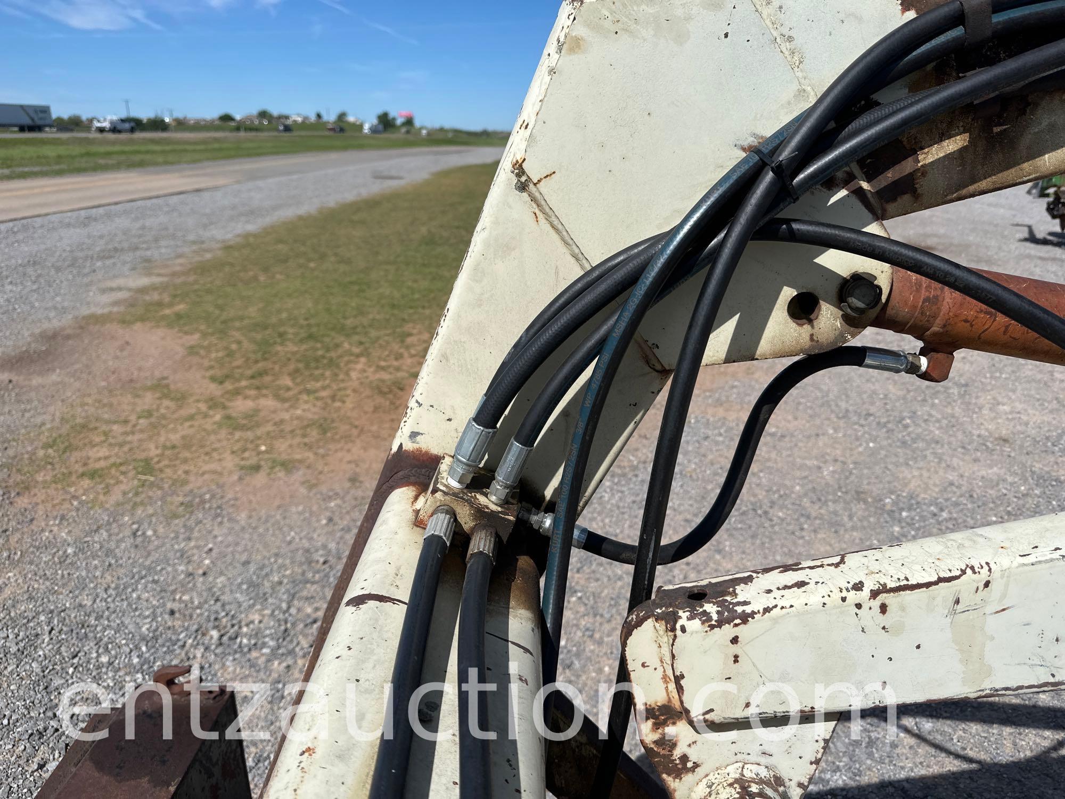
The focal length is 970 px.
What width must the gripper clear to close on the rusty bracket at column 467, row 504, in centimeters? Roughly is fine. 8 cm
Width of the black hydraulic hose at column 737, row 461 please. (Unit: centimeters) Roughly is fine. 2 cm
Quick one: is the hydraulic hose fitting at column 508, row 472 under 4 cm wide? yes
